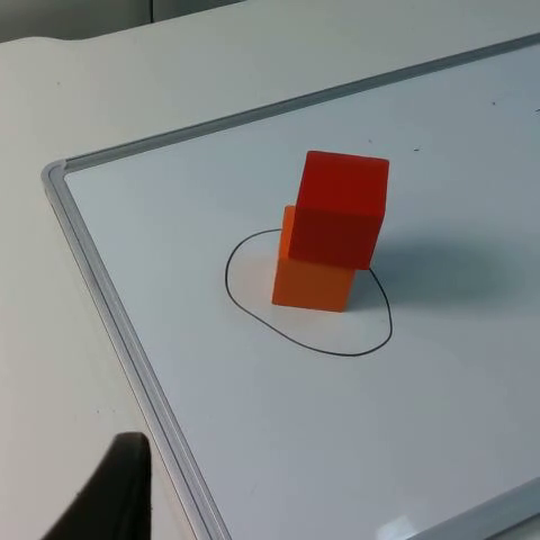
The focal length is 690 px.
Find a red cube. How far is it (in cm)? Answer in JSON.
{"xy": [343, 188], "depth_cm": 40.7}
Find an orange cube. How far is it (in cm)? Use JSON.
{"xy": [311, 286], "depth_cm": 45.6}
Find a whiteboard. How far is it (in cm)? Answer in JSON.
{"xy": [408, 439], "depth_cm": 41.3}
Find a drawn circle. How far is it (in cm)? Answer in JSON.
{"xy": [236, 250], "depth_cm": 51.5}
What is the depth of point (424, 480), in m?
0.396
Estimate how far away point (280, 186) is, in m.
0.561
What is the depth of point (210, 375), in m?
0.444
